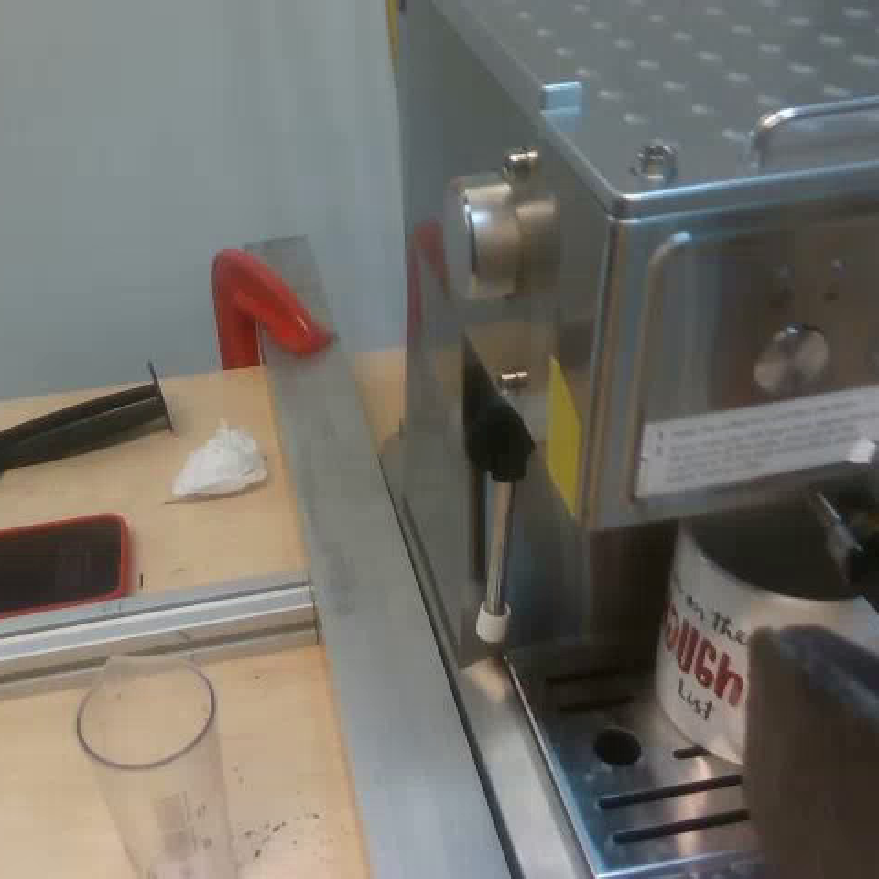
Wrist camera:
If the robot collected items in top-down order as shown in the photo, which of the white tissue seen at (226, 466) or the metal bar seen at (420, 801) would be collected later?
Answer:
The metal bar.
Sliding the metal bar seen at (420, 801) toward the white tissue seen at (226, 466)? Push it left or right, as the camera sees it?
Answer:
Left.
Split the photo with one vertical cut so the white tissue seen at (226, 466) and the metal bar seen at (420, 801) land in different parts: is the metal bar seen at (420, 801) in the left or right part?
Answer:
Right.
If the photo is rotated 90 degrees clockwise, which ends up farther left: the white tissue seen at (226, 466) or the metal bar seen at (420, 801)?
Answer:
The metal bar.
